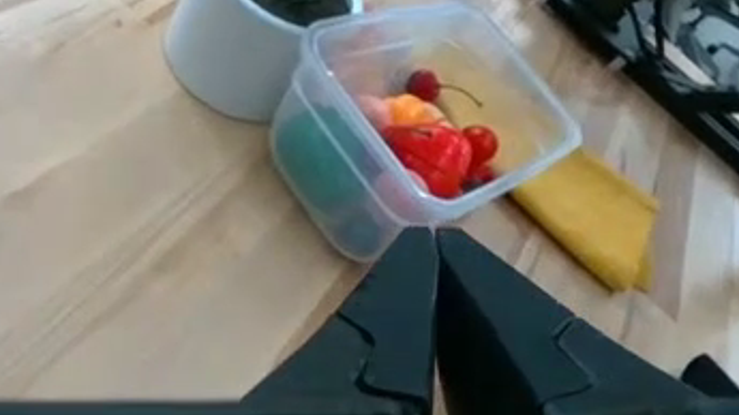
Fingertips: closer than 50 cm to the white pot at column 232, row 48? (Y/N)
Y
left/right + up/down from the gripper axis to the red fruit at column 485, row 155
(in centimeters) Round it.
6 cm to the right / 11 cm down
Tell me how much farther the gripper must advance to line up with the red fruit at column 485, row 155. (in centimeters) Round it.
33 cm
